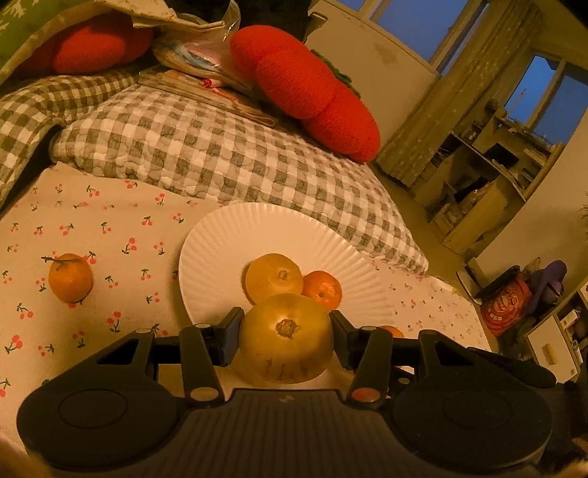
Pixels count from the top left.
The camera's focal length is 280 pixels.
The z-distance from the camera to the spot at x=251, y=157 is 29.8 cm.
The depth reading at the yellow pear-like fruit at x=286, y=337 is 11.7 cm.
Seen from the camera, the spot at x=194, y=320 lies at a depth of 15.3 cm.
